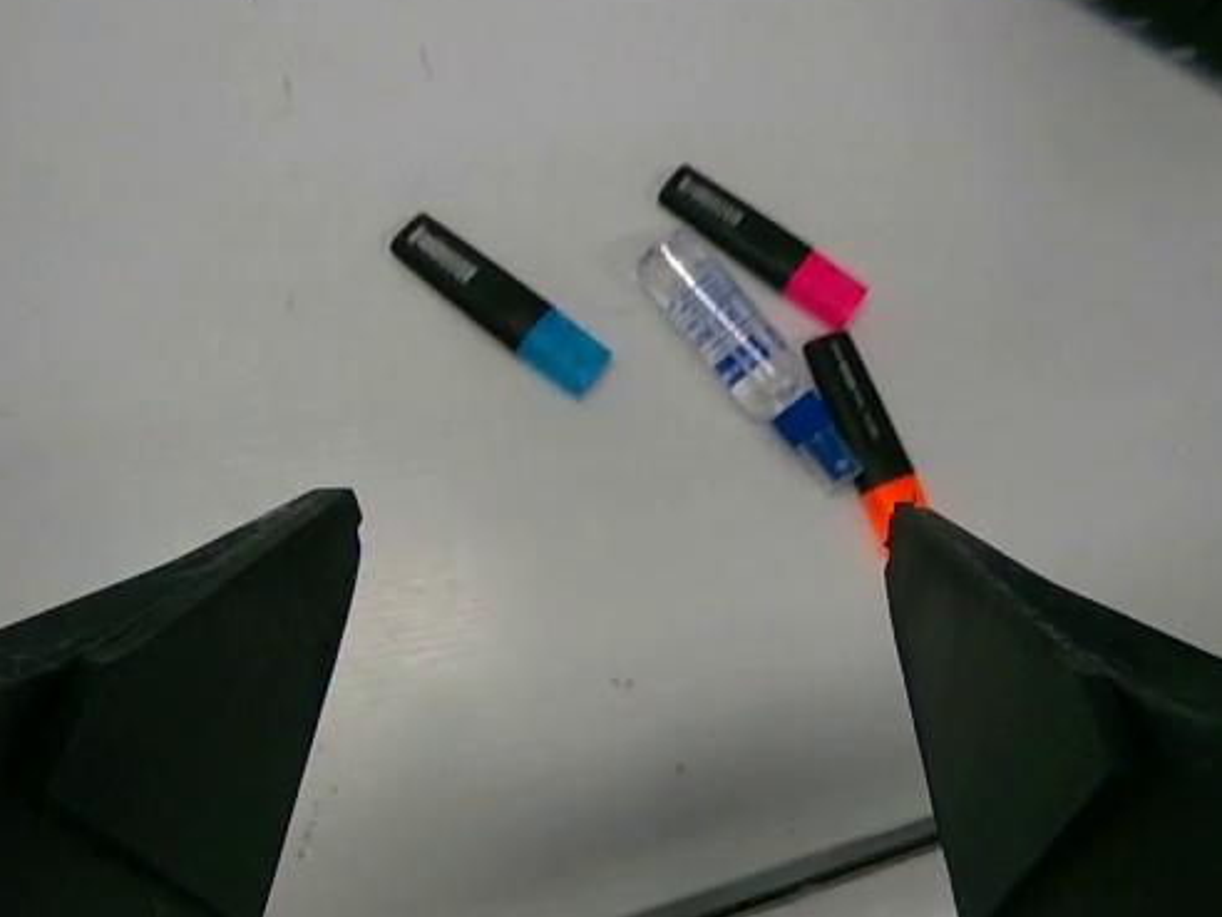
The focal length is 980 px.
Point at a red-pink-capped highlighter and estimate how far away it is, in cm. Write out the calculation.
Position in the image: (781, 257)
Endpoints: (669, 183), (856, 311)
Apparent size = √((856 − 669)² + (311 − 183)²) = 227 px
Real size ≈ 10.3 cm
Depth = focal length × real size / apparent size = 980 × 10.3 / 227 = 44.5 cm
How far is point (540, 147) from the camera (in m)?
0.45
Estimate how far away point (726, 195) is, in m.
0.45
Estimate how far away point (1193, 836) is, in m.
0.06
